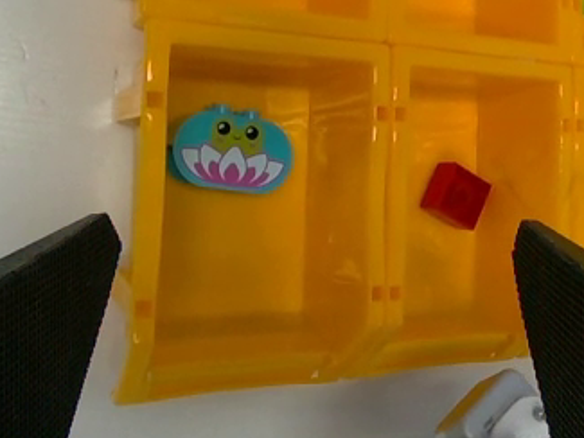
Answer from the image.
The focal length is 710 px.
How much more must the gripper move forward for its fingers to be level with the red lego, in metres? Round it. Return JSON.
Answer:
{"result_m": 0.17}
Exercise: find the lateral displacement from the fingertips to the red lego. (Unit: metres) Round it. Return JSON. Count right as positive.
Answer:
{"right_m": 0.07}
